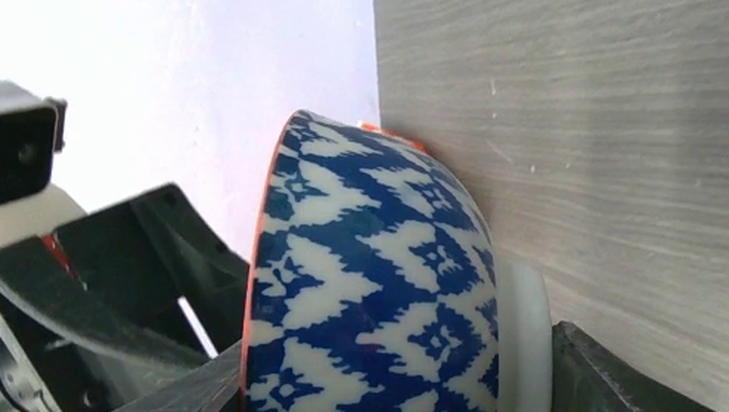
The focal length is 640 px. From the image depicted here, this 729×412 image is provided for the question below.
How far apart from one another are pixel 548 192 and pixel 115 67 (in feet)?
1.53

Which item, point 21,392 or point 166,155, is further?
point 166,155

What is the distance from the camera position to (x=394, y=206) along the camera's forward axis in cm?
11.8

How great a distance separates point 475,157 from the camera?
0.43 metres

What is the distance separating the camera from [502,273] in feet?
0.42

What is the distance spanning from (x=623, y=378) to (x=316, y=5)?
639 millimetres

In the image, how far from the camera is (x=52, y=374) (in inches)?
8.97

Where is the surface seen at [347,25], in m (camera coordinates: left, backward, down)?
(0.015, -0.697, -0.189)

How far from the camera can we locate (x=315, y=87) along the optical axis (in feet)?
2.29

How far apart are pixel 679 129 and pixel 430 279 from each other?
185mm

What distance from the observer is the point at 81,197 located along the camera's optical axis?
0.66 m

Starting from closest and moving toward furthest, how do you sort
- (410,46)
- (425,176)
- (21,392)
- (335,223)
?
(335,223) < (425,176) < (21,392) < (410,46)

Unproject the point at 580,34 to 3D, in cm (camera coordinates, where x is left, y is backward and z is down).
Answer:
(-10.6, -30.8, -8.3)

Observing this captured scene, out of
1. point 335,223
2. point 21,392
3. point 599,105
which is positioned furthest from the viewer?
point 599,105

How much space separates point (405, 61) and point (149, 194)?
31.2 centimetres

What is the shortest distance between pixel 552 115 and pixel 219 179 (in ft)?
1.41

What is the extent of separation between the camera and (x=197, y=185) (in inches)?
26.87

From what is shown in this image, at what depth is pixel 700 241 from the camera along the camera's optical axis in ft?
0.79

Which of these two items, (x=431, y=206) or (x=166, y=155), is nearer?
(x=431, y=206)

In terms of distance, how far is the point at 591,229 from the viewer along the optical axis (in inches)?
12.31

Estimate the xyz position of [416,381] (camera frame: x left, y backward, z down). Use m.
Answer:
(-0.009, -0.104, 0.029)

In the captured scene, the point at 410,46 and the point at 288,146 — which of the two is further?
the point at 410,46

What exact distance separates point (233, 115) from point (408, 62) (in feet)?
0.72
